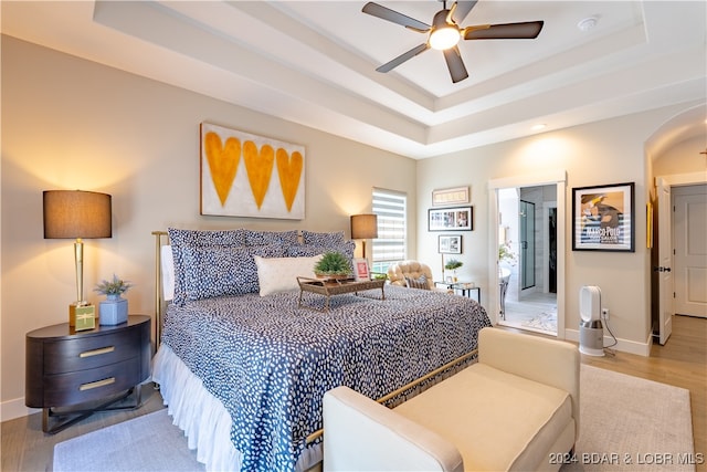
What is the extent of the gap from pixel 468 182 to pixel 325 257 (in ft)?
11.2

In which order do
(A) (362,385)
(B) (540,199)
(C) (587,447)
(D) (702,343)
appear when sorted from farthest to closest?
(B) (540,199) → (D) (702,343) → (C) (587,447) → (A) (362,385)

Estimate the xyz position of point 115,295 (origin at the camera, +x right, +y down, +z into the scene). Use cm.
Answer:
(-178, 45, 236)

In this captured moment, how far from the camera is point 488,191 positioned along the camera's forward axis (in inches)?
185

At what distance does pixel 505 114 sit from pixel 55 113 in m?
4.49

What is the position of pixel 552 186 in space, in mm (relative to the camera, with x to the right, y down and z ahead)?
(4455, -1111, 7055)

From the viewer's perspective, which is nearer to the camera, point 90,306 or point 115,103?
point 90,306

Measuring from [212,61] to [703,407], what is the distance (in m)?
4.73

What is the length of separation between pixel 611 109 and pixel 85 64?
5076 mm

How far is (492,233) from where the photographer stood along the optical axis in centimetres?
470

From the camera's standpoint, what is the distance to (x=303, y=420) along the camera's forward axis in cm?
138

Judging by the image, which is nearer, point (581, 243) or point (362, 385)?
point (362, 385)

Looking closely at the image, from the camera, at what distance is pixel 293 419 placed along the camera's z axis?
134 centimetres

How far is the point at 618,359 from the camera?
3.41 meters

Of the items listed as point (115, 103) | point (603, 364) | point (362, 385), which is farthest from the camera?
point (603, 364)

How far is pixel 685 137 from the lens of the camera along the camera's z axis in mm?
4125

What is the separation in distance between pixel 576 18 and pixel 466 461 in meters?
3.35

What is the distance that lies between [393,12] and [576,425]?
272cm

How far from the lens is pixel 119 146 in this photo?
269cm

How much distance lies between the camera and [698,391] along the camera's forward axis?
2.65 m

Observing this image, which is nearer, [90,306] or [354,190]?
[90,306]

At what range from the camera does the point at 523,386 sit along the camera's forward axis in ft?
5.74

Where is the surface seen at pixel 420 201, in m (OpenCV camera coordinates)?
(1.19, -0.61, 5.60)
